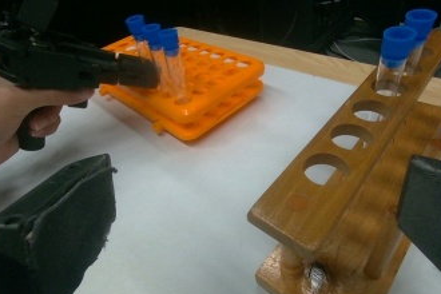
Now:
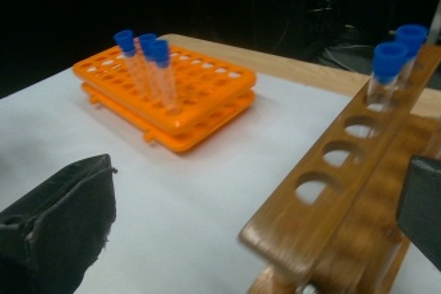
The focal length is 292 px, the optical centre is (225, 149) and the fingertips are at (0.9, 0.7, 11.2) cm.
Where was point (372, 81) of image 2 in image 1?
[380, 67]
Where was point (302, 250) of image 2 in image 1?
[310, 227]
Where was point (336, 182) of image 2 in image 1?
[343, 164]
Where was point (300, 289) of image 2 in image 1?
[307, 271]
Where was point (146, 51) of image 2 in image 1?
[156, 39]
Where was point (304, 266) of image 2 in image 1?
[311, 242]
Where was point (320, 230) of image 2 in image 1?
[327, 209]
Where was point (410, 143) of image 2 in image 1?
[419, 131]
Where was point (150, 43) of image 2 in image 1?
[160, 31]
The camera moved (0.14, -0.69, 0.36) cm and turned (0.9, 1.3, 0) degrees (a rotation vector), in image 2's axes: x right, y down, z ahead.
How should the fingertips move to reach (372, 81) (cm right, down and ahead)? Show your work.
Match in image 1: (380, 67)
Lens distortion: small
With the camera's turn undone = (380, 67) rotated by (-0.9, -1.3, 0) degrees = (371, 73)
Shift in y = 73 − 81 = -8 px, too small to triangulate
Estimated depth ≈ 17.8 cm
Right of the camera = (x − centre x) × depth / focal length = (372 − 225) × 17.8 / 292 = 9.0 cm
Down from the camera = (y − centre y) × depth / focal length = (81 − 149) × 17.8 / 292 = -4.1 cm
From the fingertips = (right, down, depth) − fingertips = (9.0, -4.1, 17.8) − (0.9, 0.7, 11.2) = (8.1, -4.8, 6.6) cm
Is that point where the fingertips would close? no
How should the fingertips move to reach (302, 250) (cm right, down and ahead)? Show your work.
Match in image 1: (310, 227)
Lens distortion: small
With the camera's turn undone = (310, 227) rotated by (-0.9, -1.3, 0) degrees = (303, 231)
Shift in y = 231 − 250 = -19 px
Pixels from centre = 231 − 149 = 82 px
Depth = (focal length × move down − pixels from centre × move ahead) / shift = (292 × (-0.69) − 82 × 0.36) / (-19) = (-201.48 − 29.52) / (-19) = -231 / (-19) = 12.2 cm
Right of the camera = (x − centre x) × depth / focal length = (302 − 225) × 12.2 / 292 = 3.2 cm
Down from the camera = (y − centre y) × depth / focal length = (250 − 149) × 12.2 / 292 = 4.2 cm
From the fingertips = (right, down, depth) − fingertips = (3.2, 4.2, 12.2) − (0.9, 0.7, 11.2) = (2.3, 3.5, 1.0) cm
Is that point where the fingertips would close? no
